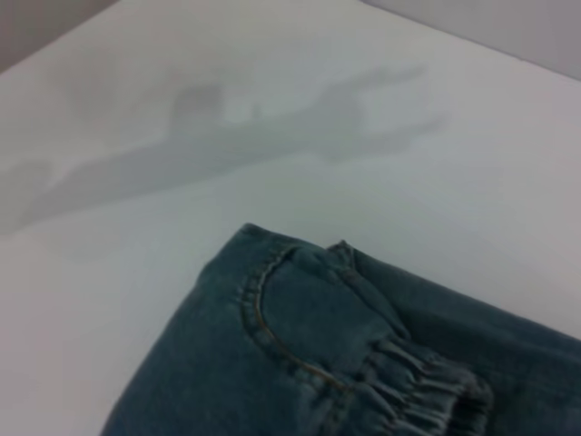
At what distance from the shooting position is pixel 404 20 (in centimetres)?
49.2

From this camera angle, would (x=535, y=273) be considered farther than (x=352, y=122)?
No

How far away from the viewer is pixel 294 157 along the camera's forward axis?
421mm

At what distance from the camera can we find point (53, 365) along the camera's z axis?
362 millimetres

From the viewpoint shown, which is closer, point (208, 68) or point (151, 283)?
point (151, 283)

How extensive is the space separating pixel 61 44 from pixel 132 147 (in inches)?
10.12

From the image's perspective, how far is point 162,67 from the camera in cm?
55.8

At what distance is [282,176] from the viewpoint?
412mm

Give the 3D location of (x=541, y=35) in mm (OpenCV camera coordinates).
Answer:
(174, -131, 394)

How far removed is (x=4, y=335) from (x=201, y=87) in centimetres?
26.8

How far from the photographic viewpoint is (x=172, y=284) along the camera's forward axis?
376 millimetres

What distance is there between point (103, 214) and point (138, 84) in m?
0.171

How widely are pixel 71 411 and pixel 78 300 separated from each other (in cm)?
8.4

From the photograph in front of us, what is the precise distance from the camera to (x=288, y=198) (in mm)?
396

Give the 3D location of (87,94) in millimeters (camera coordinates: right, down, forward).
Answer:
(-213, -127, 566)

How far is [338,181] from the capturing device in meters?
0.393

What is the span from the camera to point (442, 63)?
0.441 metres

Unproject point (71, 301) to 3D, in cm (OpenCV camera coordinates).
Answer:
(-16.0, 5.8, 39.3)

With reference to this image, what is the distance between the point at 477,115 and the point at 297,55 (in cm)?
18.5

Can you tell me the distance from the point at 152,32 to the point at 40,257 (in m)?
0.299
